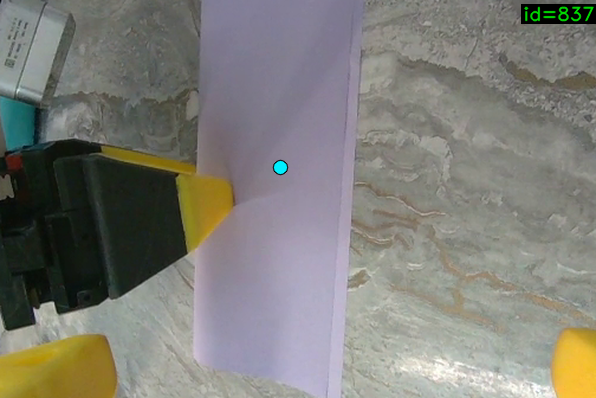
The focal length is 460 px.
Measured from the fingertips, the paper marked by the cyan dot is 151 millimetres away.
